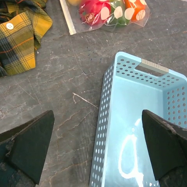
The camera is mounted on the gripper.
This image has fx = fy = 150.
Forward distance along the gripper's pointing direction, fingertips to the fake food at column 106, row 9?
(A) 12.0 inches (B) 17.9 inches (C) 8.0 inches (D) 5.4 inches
A

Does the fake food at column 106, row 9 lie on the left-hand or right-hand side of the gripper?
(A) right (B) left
A

